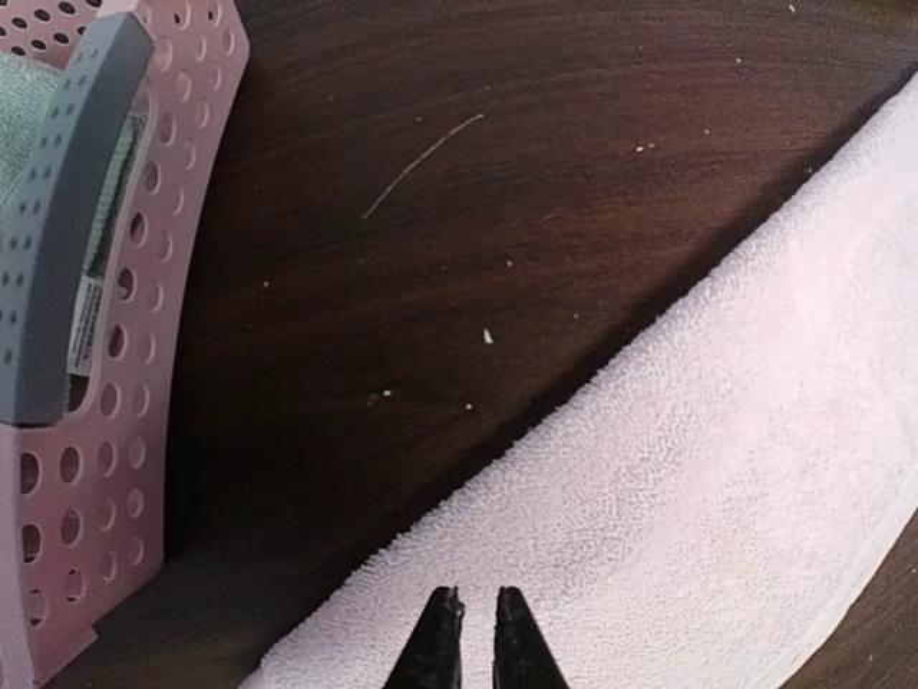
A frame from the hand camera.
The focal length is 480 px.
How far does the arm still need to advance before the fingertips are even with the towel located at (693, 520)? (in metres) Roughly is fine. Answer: 0.05 metres
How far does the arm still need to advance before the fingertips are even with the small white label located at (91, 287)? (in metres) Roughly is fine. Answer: 0.02 metres
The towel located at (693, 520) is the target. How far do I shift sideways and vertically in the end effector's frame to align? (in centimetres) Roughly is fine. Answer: 7 centimetres right, then 2 centimetres down
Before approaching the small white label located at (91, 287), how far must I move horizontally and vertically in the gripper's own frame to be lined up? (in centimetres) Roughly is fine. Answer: 9 centimetres left, then 7 centimetres up
